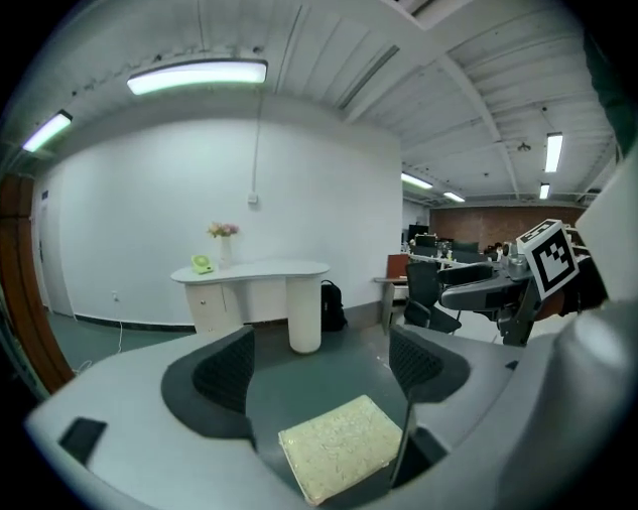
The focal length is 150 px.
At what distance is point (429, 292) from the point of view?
158.7 cm

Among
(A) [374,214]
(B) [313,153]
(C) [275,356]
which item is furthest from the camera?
(A) [374,214]

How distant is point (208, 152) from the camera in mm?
1115

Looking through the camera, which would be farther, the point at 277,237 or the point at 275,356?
the point at 277,237

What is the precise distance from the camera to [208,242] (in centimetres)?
126.6

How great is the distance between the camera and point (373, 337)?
4.732 ft

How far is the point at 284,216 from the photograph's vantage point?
1494 mm

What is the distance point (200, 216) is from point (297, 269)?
42.27 inches

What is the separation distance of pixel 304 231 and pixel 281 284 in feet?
2.05

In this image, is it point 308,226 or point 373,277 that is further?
point 373,277

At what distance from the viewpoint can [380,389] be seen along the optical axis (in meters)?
0.81

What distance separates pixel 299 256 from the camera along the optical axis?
63.55 inches

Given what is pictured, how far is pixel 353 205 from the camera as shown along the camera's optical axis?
1.78m

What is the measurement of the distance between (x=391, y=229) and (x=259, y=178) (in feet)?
6.13

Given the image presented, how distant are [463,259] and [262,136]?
450.6cm

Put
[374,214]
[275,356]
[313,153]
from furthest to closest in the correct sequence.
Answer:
[374,214], [313,153], [275,356]

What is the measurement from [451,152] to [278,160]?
3.14 meters

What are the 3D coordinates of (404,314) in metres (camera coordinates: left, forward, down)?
(-1.020, 1.608, 0.723)

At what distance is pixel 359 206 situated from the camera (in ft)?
5.97

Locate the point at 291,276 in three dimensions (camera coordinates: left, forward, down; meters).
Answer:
(0.186, 1.026, 0.149)

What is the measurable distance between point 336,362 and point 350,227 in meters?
1.44

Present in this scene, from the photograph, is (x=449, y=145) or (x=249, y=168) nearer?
(x=249, y=168)

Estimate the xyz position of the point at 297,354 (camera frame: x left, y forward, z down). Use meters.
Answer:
(0.190, 1.208, 0.882)
